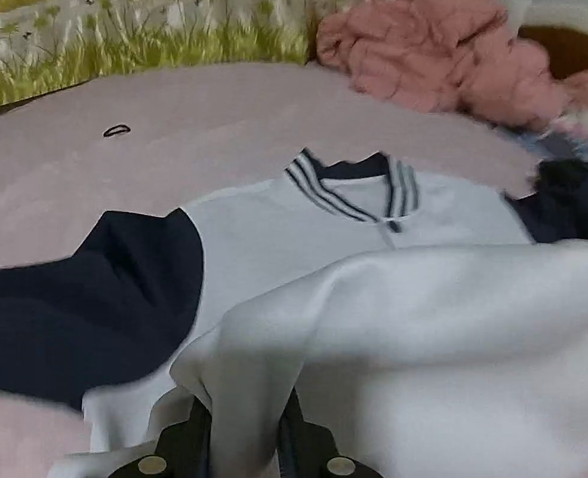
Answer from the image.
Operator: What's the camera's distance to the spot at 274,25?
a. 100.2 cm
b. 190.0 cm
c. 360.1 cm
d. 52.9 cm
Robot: a. 100.2 cm
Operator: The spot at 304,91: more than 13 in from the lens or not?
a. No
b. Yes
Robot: b. Yes
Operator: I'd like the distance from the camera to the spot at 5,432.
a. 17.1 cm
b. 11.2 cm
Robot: a. 17.1 cm
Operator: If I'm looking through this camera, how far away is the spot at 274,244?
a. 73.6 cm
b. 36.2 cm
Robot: b. 36.2 cm
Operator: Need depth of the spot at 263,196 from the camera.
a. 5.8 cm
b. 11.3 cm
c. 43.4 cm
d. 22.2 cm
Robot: c. 43.4 cm
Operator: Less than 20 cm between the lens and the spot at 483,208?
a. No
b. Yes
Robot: a. No
